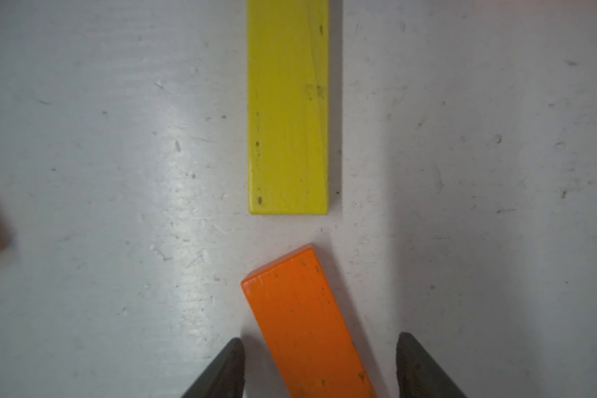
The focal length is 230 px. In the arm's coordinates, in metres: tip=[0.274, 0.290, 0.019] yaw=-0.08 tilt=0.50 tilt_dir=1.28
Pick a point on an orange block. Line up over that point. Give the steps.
Orange block: at (302, 325)
Where the gripper would land: (314, 351)
Offset right in the image ~ -0.006 m
Offset up in the image ~ 0.014 m
Image right, in the arm's axes = (cos(yaw), sin(yaw)) = (cos(-0.08), sin(-0.08)) = (0.997, -0.080)
Image up, in the arm's axes = (-sin(yaw), cos(yaw)) = (0.080, 0.997)
Move = offset right * image right + offset up * image up = -0.006 * (0.997, -0.080) + 0.014 * (0.080, 0.997) = (-0.005, 0.014) m
Goal = tip + move = (0.274, 0.290) + (-0.005, 0.014) = (0.269, 0.304) m
Distance to move = sqrt((-0.005)**2 + 0.014**2) = 0.015 m
Lined up to begin with (within 0.02 m)? 0.015 < 0.02, so yes
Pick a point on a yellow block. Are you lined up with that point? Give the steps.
Yellow block: at (287, 108)
Where the gripper would land: (314, 351)
Offset right in the image ~ -0.012 m
Offset up in the image ~ 0.086 m
Image right, in the arm's axes = (cos(yaw), sin(yaw)) = (cos(-0.08), sin(-0.08)) = (0.997, -0.080)
Image up, in the arm's axes = (-sin(yaw), cos(yaw)) = (0.080, 0.997)
Move = offset right * image right + offset up * image up = -0.012 * (0.997, -0.080) + 0.086 * (0.080, 0.997) = (-0.005, 0.087) m
Goal = tip + move = (0.274, 0.290) + (-0.005, 0.087) = (0.269, 0.377) m
Distance to move = sqrt((-0.005)**2 + 0.087**2) = 0.087 m
Lined up (within 0.02 m)? 0.087 >= 0.02, so no
